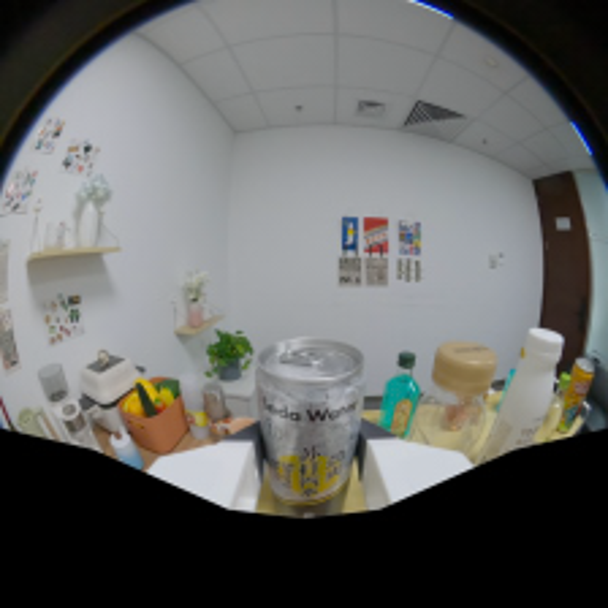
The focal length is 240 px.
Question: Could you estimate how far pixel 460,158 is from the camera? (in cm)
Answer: 157.8 centimetres.

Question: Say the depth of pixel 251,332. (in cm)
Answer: 204.0 centimetres.

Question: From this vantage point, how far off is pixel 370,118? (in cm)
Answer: 148.3 centimetres.

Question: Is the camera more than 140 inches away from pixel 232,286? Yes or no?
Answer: No.

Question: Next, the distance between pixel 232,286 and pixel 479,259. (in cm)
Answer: 228.8 centimetres.

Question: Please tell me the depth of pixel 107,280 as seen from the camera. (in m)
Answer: 0.672 metres.

